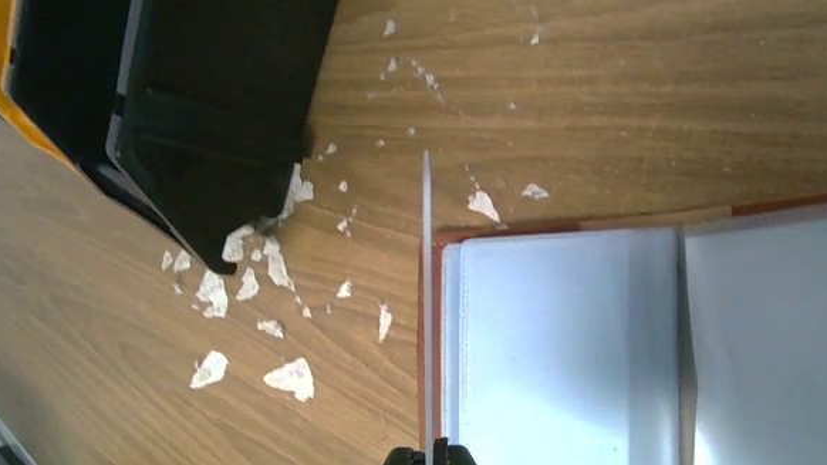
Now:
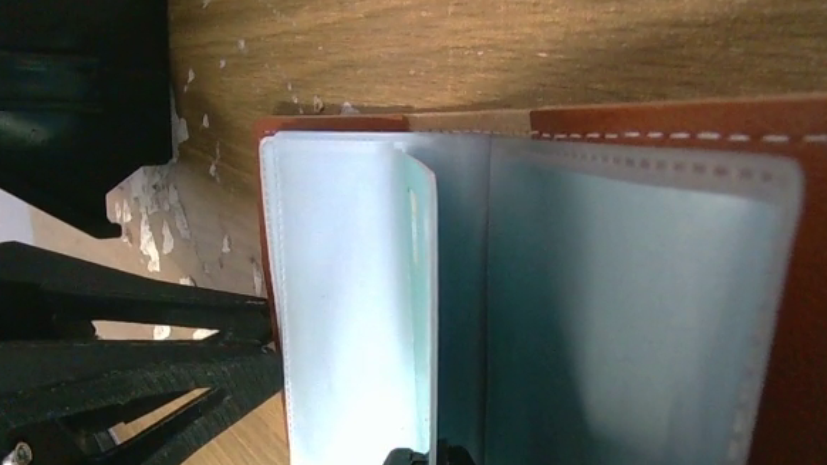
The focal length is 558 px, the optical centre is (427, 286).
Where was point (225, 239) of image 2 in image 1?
[344, 286]
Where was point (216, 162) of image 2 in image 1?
[349, 220]
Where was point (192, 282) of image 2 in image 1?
[279, 326]
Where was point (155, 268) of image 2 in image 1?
[217, 313]
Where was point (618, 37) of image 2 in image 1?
[787, 165]
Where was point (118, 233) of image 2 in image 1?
[231, 272]
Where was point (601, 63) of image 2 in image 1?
[773, 178]
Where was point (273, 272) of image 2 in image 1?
[439, 307]
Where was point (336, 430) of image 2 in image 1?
[492, 439]
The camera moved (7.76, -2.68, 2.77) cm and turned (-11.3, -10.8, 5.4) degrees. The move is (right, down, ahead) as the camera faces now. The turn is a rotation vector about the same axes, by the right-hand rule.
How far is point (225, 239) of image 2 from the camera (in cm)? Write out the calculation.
Same point in image 1: (344, 286)
Lens distortion: small
Corrected for the turn = (344, 286) rotated by (11.3, 10.8, -5.4) degrees = (445, 178)
Shift in x = 445 - 225 = 220 px
Pixels from centre = 445 - 427 = 18 px
Depth = (focal length * move right - pixels from centre * move ahead) / shift = (558 * 7.76 - 18 * 2.77) / 220 = (4330.08 - 49.86) / 220 = 4280.22 / 220 = 19.5 cm
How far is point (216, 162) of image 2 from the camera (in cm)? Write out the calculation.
Same point in image 1: (349, 220)
Lens distortion: small
Corrected for the turn = (349, 220) rotated by (11.3, 10.8, -5.4) degrees = (442, 108)
Shift in x = 442 - 216 = 226 px
Pixels from centre = 442 - 427 = 15 px
Depth = (focal length * move right - pixels from centre * move ahead) / shift = (558 * 7.76 - 15 * 2.77) / 226 = (4330.08 - 41.55) / 226 = 4288.53 / 226 = 19.0 cm
